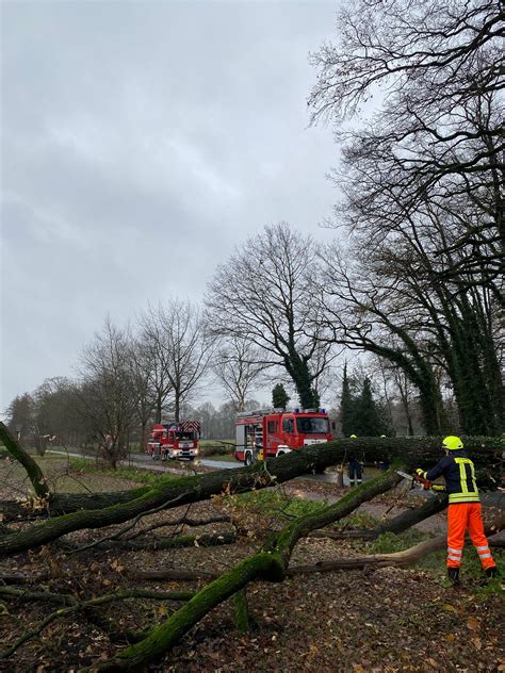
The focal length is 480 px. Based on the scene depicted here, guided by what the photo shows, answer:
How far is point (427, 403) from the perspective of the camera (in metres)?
23.3

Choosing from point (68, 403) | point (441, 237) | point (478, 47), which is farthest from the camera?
point (68, 403)

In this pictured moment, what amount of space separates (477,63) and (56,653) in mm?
10325

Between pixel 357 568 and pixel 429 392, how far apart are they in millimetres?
19112

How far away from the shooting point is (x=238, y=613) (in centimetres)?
458

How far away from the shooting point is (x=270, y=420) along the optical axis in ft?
71.2

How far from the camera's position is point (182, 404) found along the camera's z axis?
132ft

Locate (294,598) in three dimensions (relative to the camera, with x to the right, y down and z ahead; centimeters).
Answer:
(47, 292, 537)

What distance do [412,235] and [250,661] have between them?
19.4 meters

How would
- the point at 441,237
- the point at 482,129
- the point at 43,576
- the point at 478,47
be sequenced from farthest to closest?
the point at 441,237 > the point at 482,129 > the point at 478,47 > the point at 43,576

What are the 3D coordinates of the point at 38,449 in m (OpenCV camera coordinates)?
(-13.38, 7.11, 30.20)

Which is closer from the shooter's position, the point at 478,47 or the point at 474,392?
the point at 478,47

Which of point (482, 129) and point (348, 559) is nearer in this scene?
point (348, 559)

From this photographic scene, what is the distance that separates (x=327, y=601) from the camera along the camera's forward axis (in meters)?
5.28

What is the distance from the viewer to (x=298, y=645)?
4.38m

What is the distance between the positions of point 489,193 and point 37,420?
41749 millimetres

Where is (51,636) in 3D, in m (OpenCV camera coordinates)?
(-1.79, 2.67, 4.29)

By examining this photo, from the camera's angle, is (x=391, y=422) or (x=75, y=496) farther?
(x=391, y=422)

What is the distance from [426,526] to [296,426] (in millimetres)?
10837

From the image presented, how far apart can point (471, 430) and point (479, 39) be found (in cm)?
1598

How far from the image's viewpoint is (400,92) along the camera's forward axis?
8.66m

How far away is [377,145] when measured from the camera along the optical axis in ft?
31.9

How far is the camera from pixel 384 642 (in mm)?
4371
